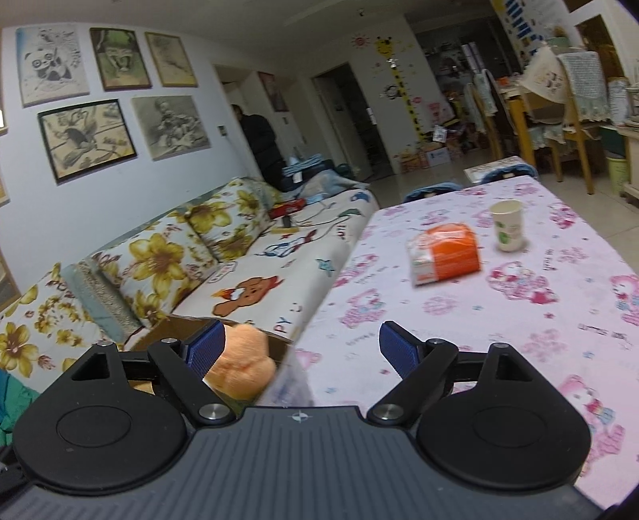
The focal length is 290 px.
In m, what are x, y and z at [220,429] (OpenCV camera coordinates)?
(-0.016, 0.032, 0.052)

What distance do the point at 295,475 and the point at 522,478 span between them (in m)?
0.041

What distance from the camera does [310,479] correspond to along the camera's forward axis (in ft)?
0.130

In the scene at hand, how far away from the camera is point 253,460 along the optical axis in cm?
4.4

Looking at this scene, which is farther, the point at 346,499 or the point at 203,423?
the point at 203,423

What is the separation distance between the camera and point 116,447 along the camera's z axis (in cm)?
4.1

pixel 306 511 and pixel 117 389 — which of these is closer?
pixel 306 511

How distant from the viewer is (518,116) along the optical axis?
1.354 meters

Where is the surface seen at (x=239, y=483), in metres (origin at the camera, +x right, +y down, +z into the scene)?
(-0.010, 0.034, 0.038)

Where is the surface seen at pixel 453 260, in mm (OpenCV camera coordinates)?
(219, -7, 407)

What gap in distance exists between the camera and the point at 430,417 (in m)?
0.054

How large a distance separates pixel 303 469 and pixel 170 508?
0.022 meters

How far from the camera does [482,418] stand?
49 millimetres

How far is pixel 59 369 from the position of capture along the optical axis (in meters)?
0.564

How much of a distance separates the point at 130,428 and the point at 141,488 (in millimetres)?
16

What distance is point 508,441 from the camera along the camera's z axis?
0.136 feet

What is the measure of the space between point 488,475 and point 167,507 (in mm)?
51

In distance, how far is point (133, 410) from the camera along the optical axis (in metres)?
0.052

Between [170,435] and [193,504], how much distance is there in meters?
0.017
